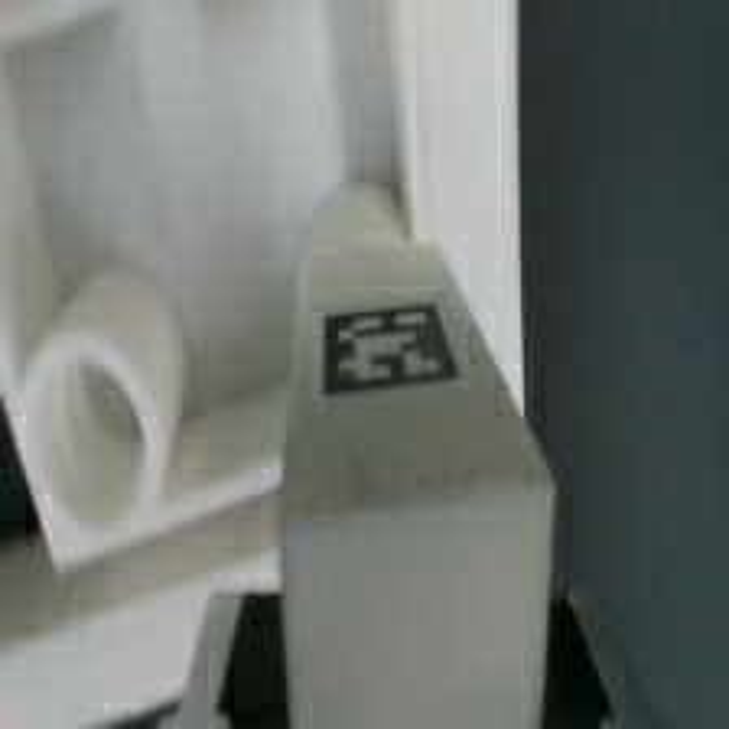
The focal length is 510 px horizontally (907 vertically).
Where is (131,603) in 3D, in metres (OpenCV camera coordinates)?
(-0.062, 0.036, 0.135)

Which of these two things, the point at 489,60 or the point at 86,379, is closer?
the point at 489,60

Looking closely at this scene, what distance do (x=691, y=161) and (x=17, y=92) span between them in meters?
0.18

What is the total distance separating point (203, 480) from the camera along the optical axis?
136mm

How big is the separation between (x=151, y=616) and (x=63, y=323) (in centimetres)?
4.7

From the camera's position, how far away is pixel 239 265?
0.14 metres

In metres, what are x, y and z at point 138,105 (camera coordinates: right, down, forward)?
(-0.060, -0.037, 0.133)

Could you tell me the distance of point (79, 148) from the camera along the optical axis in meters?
0.14

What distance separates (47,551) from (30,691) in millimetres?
22

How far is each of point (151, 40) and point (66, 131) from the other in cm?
2.7

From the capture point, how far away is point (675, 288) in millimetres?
157

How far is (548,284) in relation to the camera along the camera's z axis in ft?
0.51

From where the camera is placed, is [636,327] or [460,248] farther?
[636,327]

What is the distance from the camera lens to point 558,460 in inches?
6.65

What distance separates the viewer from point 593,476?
172 mm

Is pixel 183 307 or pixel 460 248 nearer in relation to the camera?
pixel 460 248

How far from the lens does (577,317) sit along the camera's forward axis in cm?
15.7

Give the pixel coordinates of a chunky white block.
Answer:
[398,489]
